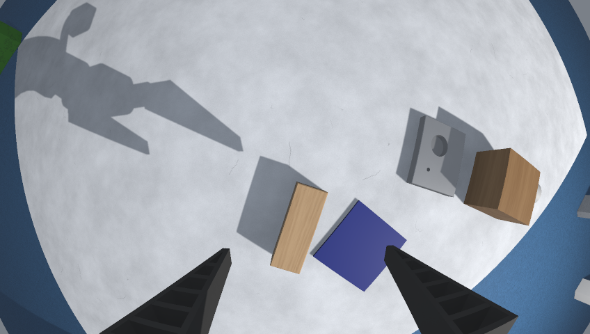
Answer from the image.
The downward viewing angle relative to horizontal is 88°.
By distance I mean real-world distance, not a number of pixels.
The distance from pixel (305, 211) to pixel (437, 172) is 149 millimeters.
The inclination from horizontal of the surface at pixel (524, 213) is 0°.
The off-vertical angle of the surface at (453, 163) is 90°.
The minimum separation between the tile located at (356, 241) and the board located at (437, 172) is 47 millimeters.
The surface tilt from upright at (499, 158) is 0°.
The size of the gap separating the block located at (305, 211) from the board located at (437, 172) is 91 millimeters.
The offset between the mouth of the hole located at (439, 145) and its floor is 9 millimeters.
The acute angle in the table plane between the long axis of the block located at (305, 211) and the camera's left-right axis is 72°.
